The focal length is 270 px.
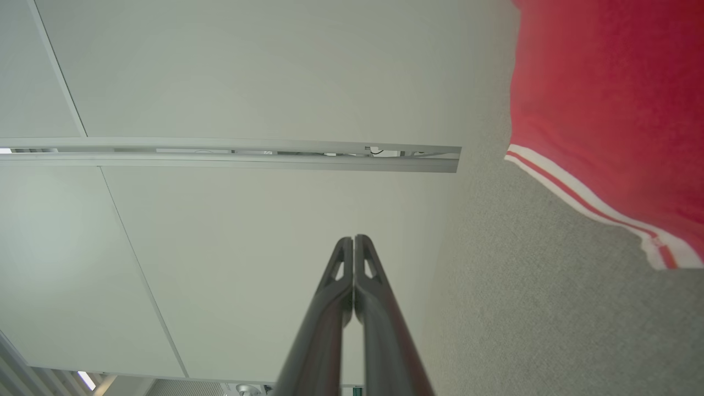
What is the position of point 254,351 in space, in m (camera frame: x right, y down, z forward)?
(-0.407, 0.549, 1.115)

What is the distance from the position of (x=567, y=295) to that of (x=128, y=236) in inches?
44.54

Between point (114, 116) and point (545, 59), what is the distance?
954 mm

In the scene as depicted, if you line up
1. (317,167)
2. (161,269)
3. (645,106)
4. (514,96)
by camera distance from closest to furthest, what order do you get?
(645,106) < (514,96) < (317,167) < (161,269)

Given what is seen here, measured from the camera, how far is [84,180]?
790mm

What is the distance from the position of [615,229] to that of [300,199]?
0.713m

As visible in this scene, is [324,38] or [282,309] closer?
[324,38]

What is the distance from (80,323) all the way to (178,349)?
42.5 cm

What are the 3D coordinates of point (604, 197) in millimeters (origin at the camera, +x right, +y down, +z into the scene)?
(119, -11, 124)

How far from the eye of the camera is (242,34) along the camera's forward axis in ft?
1.976

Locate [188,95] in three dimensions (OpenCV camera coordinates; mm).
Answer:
(-415, -313, 675)

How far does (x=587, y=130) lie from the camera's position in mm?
127

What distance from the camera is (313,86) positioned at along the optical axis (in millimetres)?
649

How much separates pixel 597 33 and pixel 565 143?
5.2 cm

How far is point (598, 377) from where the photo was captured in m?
0.159

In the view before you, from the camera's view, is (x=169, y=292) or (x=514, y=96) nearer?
(x=514, y=96)

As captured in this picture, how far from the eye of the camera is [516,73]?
0.607 feet

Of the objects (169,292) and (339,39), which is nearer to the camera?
(339,39)

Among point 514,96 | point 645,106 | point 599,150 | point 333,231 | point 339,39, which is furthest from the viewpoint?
point 333,231

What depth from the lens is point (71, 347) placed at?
118.3 centimetres

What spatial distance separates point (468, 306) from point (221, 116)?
712 millimetres

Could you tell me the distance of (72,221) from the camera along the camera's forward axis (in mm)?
859

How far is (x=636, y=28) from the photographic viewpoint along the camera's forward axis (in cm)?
9.8
